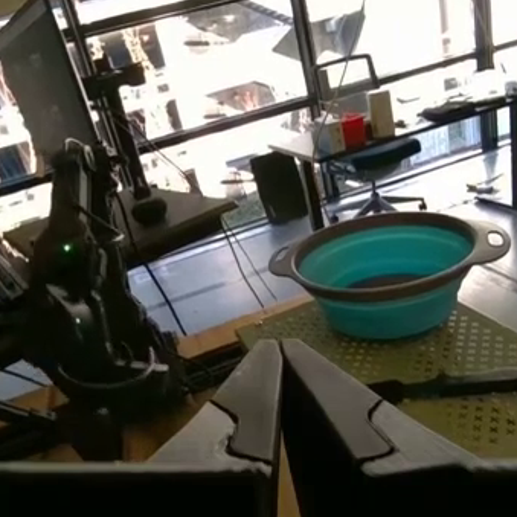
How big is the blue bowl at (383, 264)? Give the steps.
True size ≈ 17.5 cm
Edge pixels: (307, 289), (497, 258)
Size in the image = √((497 − 307)² + (289 − 258)²) = 193 px
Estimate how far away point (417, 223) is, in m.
0.586
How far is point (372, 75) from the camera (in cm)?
370.0
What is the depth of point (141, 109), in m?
3.631
